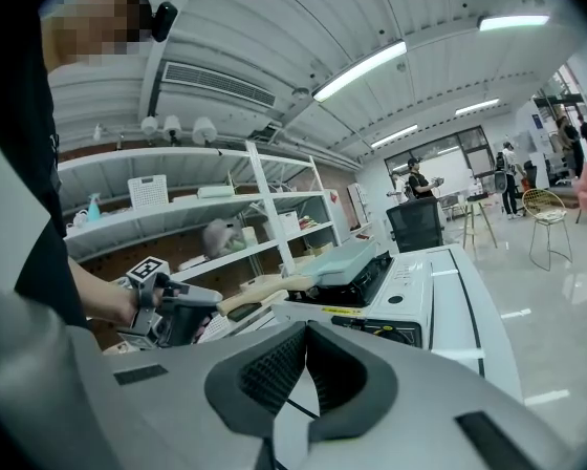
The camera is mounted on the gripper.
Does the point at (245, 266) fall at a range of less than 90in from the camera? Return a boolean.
true
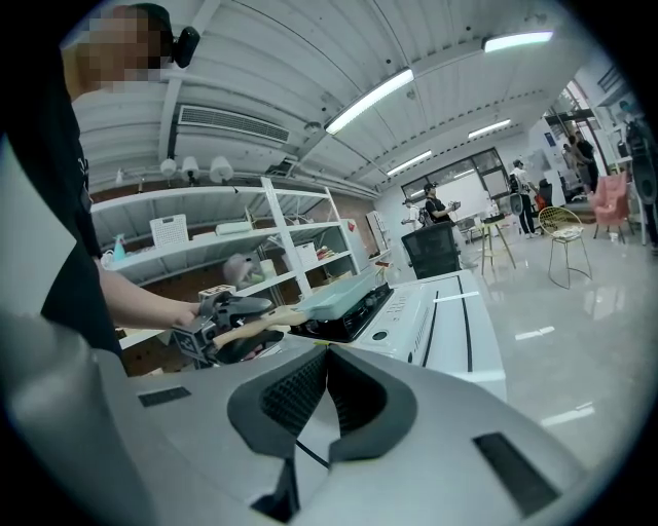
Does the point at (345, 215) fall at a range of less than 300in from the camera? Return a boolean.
true
